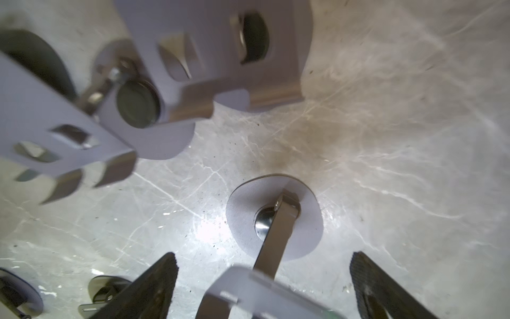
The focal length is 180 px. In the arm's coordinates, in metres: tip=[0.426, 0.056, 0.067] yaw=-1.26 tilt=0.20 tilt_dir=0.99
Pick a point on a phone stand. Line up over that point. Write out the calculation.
Phone stand: at (276, 220)
Going straight down, the gripper lands at: (267, 223)
Gap right in the image ≈ 0.007 m
Gap up in the image ≈ 0.001 m
Image right, in the arm's axes = (cos(yaw), sin(yaw)) = (cos(-1.26), sin(-1.26)) = (0.306, -0.952)
Image up, in the arm's axes = (-sin(yaw), cos(yaw)) = (0.952, 0.306)
Move = gap right × image right + gap up × image up = 0.007 × (0.306, -0.952) + 0.001 × (0.952, 0.306) = (0.003, -0.006) m
New position = tip + move = (0.426, 0.056) + (0.003, -0.006) = (0.429, 0.050) m
Length of the move = √(0.003² + (-0.006)²) = 0.007 m
Lined up already (within 0.02 m)? 0.007 < 0.02, so yes
